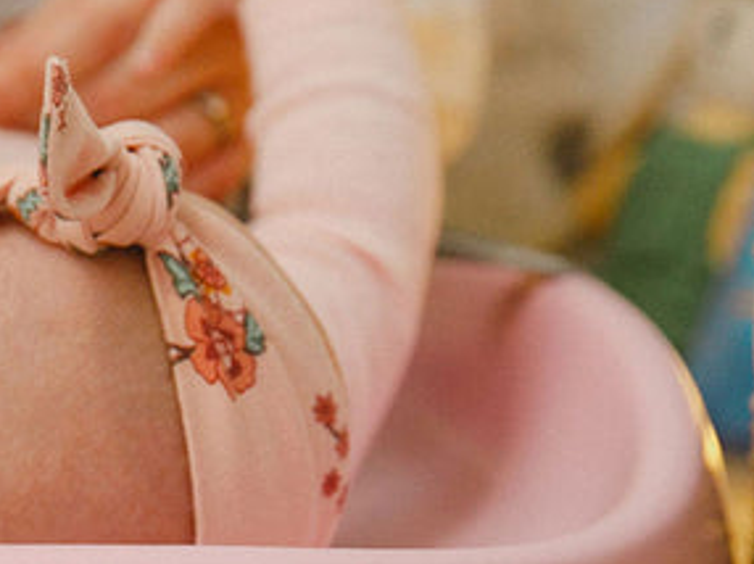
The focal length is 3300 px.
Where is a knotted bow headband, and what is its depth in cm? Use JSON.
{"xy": [201, 312], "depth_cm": 77.4}
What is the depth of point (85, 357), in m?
0.769
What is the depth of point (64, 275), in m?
0.776
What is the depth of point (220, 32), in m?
0.939
